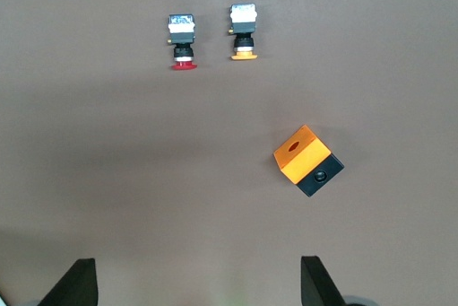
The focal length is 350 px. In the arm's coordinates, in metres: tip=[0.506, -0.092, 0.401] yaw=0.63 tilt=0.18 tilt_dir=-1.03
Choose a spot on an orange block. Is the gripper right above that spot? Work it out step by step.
Orange block: pixel (304, 151)
Where the gripper would land: (216, 100)
Offset right in the picture ≈ 0.128 m
Offset up in the picture ≈ -0.061 m
Picture right, in the arm's axes = (cos(yaw), sin(yaw)) = (cos(0.63), sin(0.63)) = (0.808, 0.589)
Picture up, in the arm's axes = (-sin(yaw), cos(yaw)) = (-0.589, 0.808)
Move = offset right × picture right + offset up × picture up = 0.128 × (0.808, 0.589) + (-0.061) × (-0.589, 0.808) = (0.139, 0.026) m
New position = tip + move = (0.506, -0.092) + (0.139, 0.026) = (0.645, -0.066) m
Length of the move = √(0.139² + 0.026²) = 0.141 m
Lined up (within 0.02 m)? 0.141 ≥ 0.02, so no
